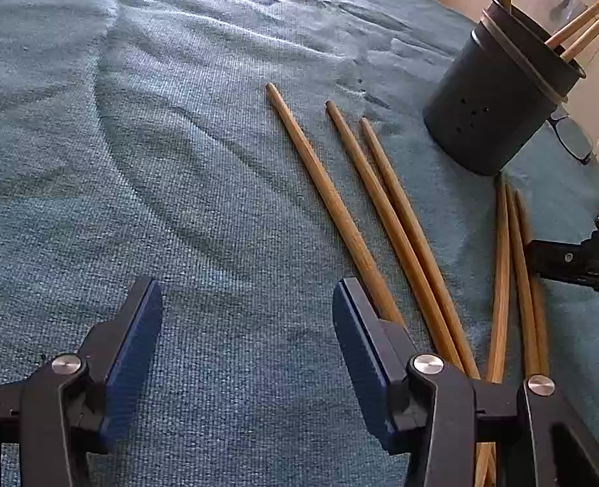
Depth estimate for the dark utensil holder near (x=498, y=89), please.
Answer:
about 0.207 m
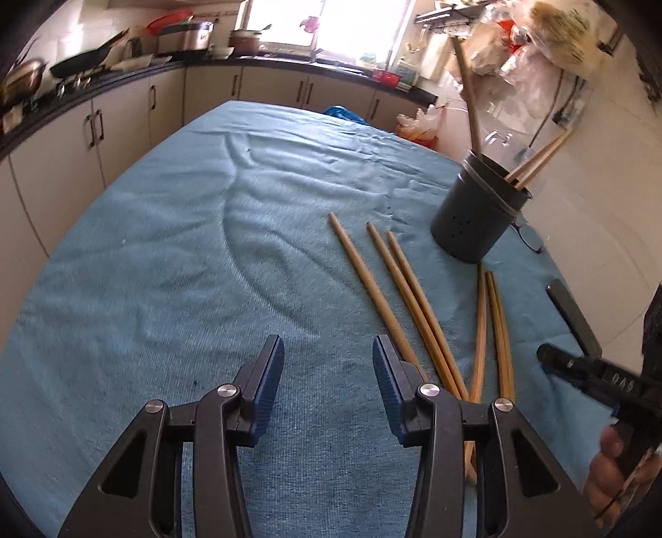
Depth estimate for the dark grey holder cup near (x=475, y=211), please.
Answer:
about 0.208 m
